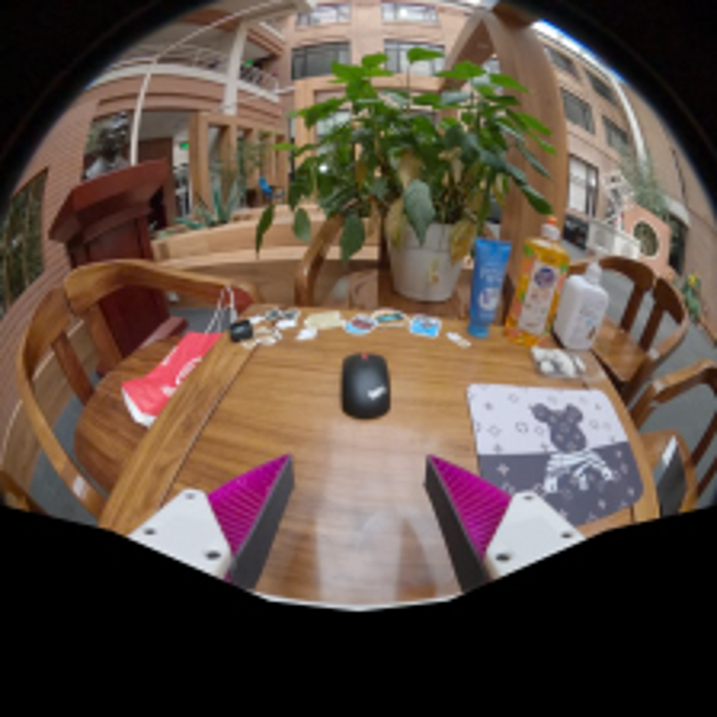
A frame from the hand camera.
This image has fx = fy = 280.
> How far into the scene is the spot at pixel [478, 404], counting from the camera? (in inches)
12.3
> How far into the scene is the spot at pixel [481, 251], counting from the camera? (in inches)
14.1
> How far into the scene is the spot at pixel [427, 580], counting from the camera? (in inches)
6.2
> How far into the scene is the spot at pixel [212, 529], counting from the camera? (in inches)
2.9
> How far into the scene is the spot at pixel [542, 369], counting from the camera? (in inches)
13.9
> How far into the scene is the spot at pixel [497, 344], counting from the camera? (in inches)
16.5
